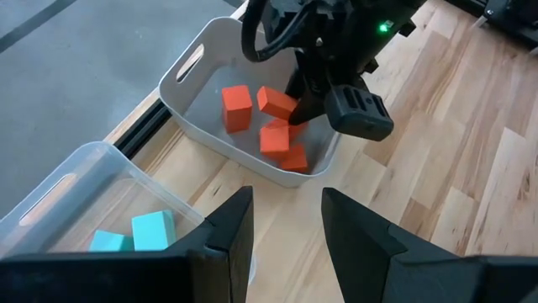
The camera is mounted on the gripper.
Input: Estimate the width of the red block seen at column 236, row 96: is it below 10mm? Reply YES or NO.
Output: NO.
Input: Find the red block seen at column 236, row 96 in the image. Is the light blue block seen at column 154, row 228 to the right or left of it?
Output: left
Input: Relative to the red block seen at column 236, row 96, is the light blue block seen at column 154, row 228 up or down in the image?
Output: down
